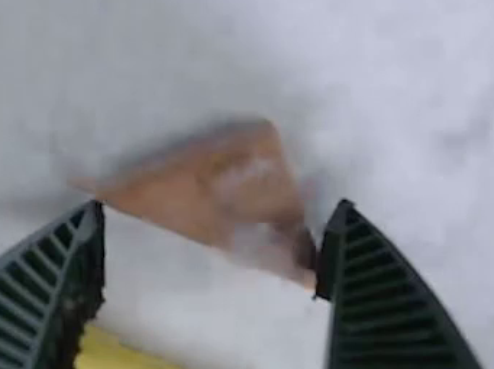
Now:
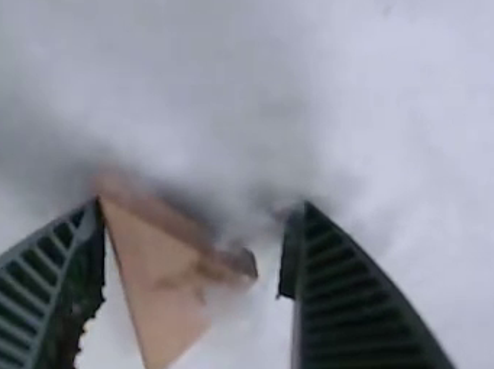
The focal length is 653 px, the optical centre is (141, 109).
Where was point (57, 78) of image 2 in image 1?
out of view
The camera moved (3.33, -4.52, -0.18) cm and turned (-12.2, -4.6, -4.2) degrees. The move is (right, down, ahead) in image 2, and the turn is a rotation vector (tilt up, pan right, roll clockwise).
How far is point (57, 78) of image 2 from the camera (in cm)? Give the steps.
Same point in image 1: out of view, so can't triangulate
Estimated depth ≈ 9.9 cm
